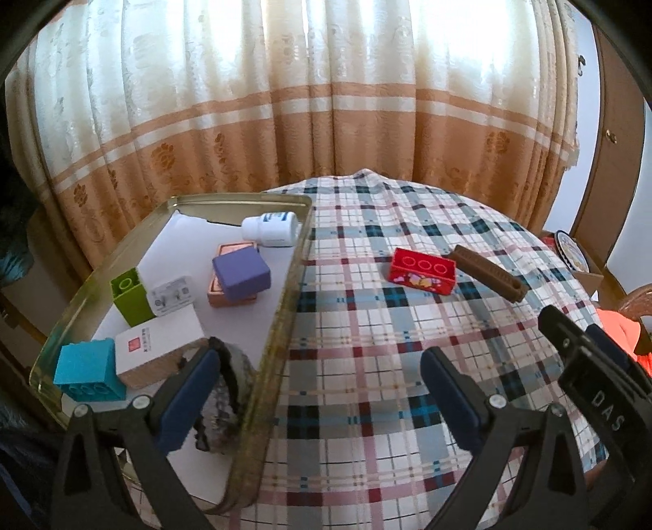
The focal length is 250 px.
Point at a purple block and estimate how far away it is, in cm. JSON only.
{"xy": [243, 273], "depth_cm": 18.6}
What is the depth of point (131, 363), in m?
0.129
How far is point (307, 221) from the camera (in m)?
0.233
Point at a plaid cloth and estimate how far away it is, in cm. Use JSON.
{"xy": [363, 451], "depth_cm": 12.6}
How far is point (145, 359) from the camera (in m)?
0.133
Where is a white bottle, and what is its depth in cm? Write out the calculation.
Location: (275, 228)
Edge pixels: (269, 212), (270, 246)
Size in the image = sqrt((270 - 269)**2 + (246 - 212)**2) = 34 px
Actual size ~ 3.5 cm
Distance from the camera = focal length * actual size / size in the image = 250 * 3.5 / 34 = 25.7 cm
